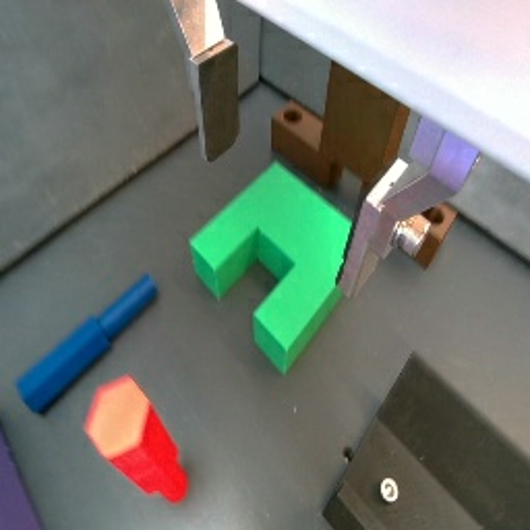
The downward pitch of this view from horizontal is 53°.
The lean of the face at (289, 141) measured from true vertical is 0°.
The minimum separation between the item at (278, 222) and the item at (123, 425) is 8 cm.
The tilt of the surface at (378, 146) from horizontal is 89°.
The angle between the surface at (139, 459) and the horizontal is 90°.
